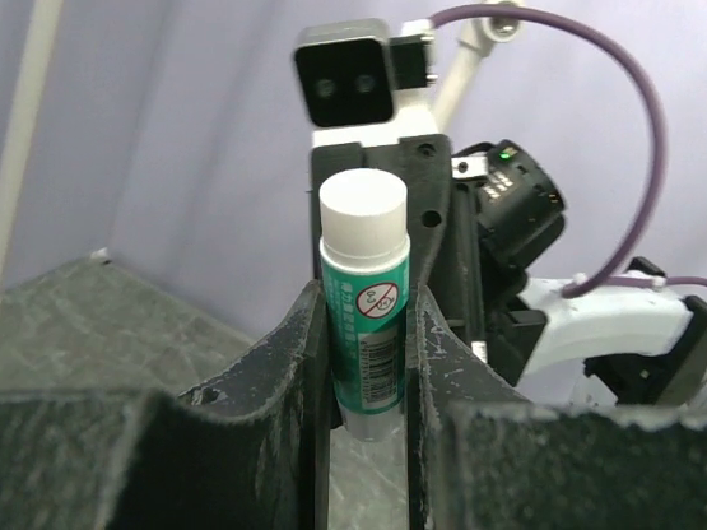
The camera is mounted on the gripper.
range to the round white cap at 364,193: 11.2 centimetres
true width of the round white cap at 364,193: 1.7 centimetres
